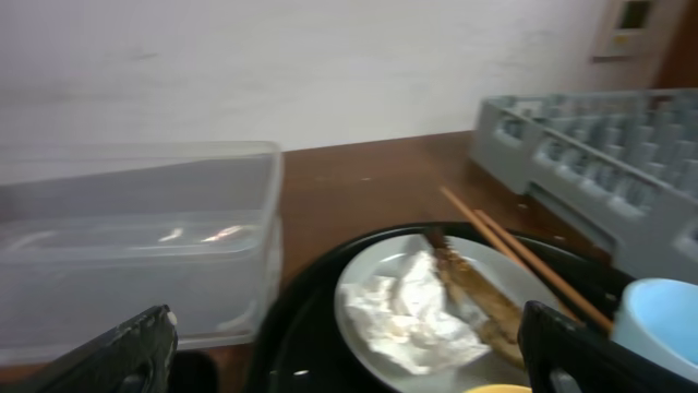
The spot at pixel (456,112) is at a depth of 72.2cm.
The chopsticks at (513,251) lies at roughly 37.0cm from the camera.
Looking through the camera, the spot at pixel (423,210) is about 47.7cm away.
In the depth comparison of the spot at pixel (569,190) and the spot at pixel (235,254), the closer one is the spot at pixel (235,254).
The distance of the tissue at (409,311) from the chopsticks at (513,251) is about 15.6cm.
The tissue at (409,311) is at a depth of 28.2cm.
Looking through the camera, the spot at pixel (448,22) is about 62.6cm away.
